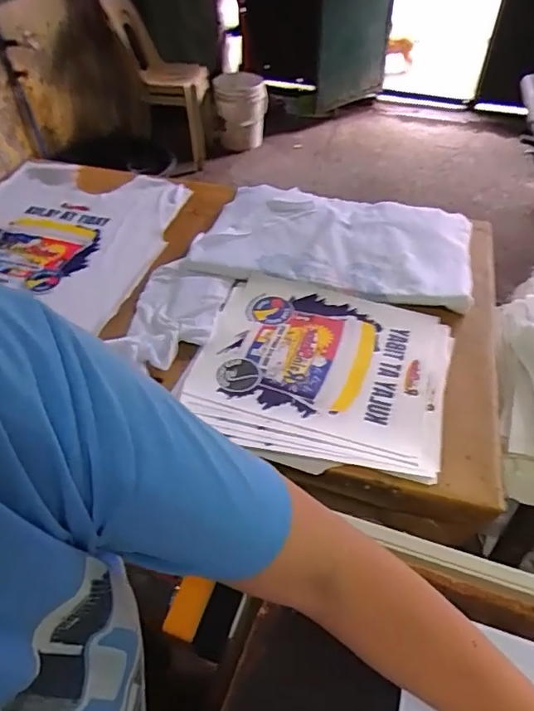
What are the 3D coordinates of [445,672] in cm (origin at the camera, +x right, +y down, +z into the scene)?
(10.7, 19.1, 31.4)

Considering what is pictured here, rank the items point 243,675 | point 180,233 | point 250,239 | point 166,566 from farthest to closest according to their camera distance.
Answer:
point 180,233
point 250,239
point 243,675
point 166,566

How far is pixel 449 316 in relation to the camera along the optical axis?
0.956m

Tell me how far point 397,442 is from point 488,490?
0.439ft

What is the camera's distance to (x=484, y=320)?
3.082 ft

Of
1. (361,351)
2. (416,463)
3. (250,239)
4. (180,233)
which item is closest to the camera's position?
(416,463)

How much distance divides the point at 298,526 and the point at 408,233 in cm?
93.3

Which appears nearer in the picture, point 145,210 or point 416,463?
point 416,463

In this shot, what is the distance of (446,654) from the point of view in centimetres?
30.9

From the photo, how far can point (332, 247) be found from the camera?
1118 millimetres

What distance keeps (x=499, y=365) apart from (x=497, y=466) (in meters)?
0.192

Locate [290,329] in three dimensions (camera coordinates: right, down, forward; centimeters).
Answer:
(4.2, -4.7, 93.3)

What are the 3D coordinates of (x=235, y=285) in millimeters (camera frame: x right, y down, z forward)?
(-62, -137, 1021)

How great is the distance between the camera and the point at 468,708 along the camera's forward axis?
1.040 ft

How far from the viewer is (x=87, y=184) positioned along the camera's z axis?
4.522 feet

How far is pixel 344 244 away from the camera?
1.121m

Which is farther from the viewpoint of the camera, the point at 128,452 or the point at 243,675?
the point at 243,675

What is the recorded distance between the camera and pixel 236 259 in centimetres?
109.2

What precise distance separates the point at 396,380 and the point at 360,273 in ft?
0.974

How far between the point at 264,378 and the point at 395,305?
296 mm

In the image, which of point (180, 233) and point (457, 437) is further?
point (180, 233)

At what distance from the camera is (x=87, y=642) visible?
25.2 cm

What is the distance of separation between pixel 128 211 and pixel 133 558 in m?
1.098
